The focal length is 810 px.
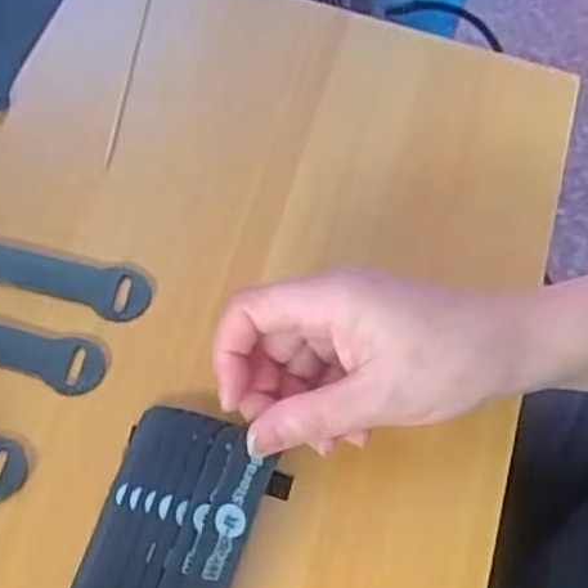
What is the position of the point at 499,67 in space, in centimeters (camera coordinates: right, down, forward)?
(10.9, -12.0, 49.5)

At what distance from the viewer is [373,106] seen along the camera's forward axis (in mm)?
472

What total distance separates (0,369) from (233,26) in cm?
23.4

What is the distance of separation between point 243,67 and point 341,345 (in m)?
0.204

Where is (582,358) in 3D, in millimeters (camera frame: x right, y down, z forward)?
(108, 27, 330)

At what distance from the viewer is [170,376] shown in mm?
357

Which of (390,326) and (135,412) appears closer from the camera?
(390,326)

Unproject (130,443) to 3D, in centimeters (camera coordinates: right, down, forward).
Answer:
(-6.9, 6.3, 33.4)

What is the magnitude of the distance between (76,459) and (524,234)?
0.264m

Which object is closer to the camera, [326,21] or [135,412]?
[135,412]

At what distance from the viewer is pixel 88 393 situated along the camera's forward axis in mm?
346

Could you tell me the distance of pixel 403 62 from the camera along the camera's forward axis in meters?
0.484

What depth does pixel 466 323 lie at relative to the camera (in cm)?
32.0

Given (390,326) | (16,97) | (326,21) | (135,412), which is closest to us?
(390,326)

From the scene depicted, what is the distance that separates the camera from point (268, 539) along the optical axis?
327mm

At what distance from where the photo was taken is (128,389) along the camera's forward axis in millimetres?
349

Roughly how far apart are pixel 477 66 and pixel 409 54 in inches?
1.52

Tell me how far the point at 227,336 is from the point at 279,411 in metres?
0.035

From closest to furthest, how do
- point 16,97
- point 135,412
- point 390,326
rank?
point 390,326 < point 135,412 < point 16,97

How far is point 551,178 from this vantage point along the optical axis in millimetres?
466

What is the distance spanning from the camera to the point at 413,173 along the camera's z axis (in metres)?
0.460

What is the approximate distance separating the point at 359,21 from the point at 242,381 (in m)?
0.259
